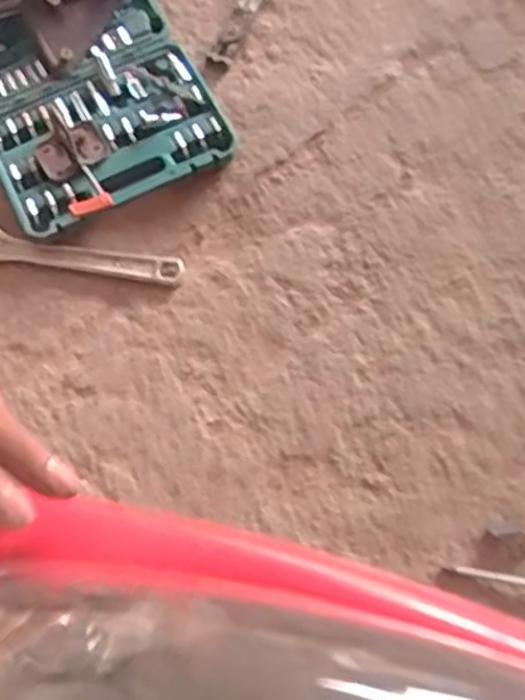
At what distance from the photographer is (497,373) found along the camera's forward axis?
0.90 m

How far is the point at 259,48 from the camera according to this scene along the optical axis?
3.502 ft

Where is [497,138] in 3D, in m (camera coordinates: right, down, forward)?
(0.306, -0.274, 1.044)

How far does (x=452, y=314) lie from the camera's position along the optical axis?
925mm

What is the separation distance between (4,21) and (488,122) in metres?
0.64

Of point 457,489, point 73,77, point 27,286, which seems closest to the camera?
point 457,489

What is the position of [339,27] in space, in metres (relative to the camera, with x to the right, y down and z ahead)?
(0.103, -0.428, 1.076)

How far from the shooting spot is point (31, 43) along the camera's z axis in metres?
1.03

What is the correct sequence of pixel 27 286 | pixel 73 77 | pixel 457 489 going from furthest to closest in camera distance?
pixel 73 77 → pixel 27 286 → pixel 457 489

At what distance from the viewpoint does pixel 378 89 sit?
1.04 m

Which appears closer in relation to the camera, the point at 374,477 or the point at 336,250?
the point at 374,477

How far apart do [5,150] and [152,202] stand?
7.43 inches

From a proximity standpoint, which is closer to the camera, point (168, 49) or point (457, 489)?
point (457, 489)

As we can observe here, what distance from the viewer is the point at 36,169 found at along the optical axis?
970 millimetres

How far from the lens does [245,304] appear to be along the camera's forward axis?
0.93 meters

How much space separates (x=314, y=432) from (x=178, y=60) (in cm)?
51.5

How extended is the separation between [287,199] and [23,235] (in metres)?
0.32

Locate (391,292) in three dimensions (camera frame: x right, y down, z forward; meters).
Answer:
(0.151, -0.067, 0.938)

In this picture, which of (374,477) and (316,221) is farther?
(316,221)

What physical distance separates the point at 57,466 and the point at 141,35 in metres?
0.88

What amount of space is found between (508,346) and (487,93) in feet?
1.18

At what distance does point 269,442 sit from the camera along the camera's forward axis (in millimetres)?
869

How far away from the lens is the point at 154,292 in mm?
933
